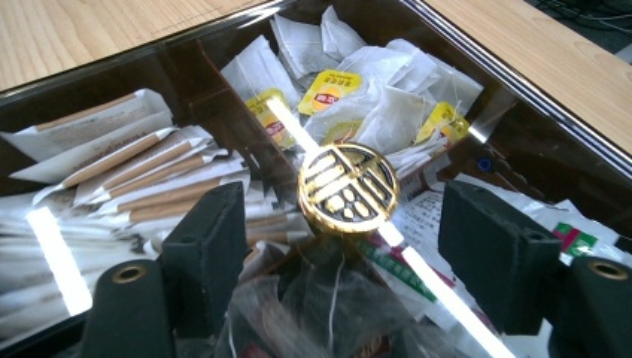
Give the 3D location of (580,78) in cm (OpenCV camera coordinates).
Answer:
(21.9, -8.3, 26.5)

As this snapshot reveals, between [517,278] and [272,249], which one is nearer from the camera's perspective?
[517,278]

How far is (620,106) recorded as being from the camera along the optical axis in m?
0.251

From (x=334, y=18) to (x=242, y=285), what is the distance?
0.526 ft

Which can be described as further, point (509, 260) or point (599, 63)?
point (599, 63)

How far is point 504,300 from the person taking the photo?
0.230 ft

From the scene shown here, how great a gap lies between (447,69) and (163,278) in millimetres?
171

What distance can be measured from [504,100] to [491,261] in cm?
11.9

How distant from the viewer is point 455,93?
174 millimetres

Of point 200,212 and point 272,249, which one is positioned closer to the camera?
point 200,212

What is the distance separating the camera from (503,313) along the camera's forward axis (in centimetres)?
7.1

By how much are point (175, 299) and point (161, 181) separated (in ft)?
0.330

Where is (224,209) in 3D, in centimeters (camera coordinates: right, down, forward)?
(-2.3, 0.8, 8.0)

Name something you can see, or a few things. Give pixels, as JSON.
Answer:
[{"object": "gold round knob", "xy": [348, 187]}]

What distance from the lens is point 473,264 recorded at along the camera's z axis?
0.266 feet

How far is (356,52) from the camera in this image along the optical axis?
7.55 inches

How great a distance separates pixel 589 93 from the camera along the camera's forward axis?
0.842ft

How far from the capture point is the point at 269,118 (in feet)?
0.539
